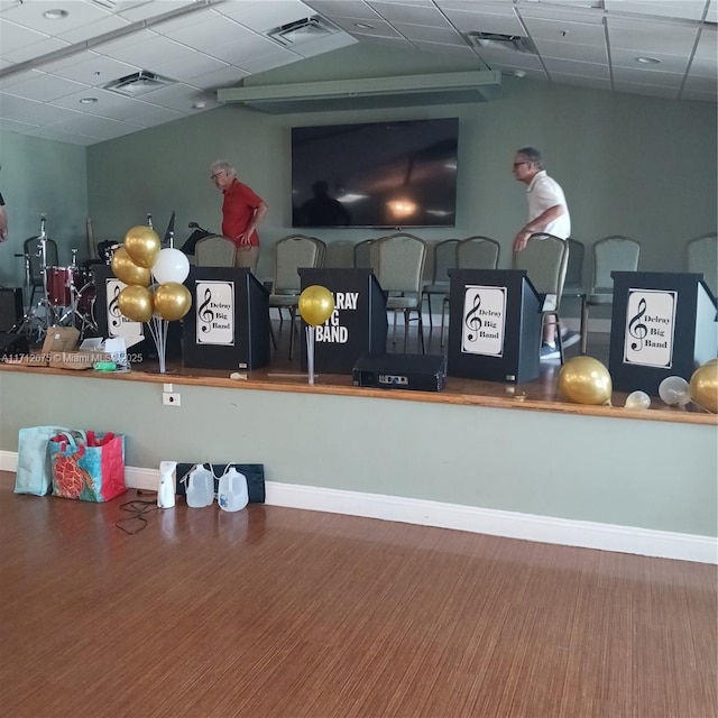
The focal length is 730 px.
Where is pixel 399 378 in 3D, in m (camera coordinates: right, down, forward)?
(0.19, 0.09, 3.39)

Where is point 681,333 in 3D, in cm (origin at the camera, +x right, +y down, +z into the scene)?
(149, -12, 337)

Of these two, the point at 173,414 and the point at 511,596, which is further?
the point at 173,414

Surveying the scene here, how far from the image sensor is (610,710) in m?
2.04

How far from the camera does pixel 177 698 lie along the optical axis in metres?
2.07

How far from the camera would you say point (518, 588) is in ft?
9.07

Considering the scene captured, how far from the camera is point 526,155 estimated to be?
4.89 metres

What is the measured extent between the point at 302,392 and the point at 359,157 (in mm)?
4771

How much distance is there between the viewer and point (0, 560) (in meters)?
2.98

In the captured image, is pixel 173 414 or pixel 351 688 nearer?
pixel 351 688

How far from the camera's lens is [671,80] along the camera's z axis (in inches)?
234

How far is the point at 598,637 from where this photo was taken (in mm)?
2422

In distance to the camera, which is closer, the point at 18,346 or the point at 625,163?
the point at 18,346

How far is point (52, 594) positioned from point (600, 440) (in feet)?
7.39

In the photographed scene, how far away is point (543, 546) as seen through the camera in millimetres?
3154

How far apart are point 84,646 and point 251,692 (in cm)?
62

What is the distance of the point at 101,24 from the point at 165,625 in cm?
492

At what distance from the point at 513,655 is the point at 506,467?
1050 mm

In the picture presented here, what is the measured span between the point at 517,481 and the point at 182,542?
1491 mm

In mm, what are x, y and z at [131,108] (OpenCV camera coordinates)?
(-2458, -2712, 7910)

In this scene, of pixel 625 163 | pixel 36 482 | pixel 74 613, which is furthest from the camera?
pixel 625 163

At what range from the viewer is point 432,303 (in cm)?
779

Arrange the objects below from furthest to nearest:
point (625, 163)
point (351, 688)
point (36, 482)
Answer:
point (625, 163) > point (36, 482) > point (351, 688)
